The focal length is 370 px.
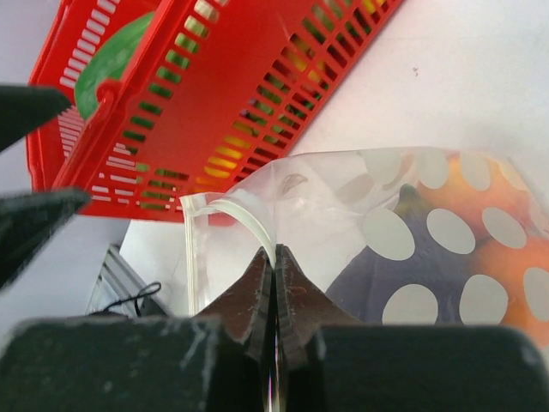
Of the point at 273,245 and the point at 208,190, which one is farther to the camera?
the point at 208,190

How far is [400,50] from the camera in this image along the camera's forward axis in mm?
404

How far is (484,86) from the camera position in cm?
33.6

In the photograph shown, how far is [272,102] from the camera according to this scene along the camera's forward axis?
1.322ft

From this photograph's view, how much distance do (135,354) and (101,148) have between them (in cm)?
32.8

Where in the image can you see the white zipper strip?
(235,209)

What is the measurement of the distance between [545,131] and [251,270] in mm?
301

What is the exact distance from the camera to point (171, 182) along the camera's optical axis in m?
0.40

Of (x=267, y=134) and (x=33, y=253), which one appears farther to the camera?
(x=267, y=134)

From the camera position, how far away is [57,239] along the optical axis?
2.409 feet

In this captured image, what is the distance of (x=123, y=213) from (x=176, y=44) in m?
0.18

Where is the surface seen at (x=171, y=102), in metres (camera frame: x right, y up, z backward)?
(-0.094, 0.094, -0.337)

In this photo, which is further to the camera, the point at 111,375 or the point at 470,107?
the point at 470,107

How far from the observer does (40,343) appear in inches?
1.26

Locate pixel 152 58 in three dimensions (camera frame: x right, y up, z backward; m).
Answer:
(-0.098, 0.118, -0.297)

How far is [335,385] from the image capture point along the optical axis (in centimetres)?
3.0

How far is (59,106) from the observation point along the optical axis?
24.4 centimetres

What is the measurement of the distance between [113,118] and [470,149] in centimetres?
31.3
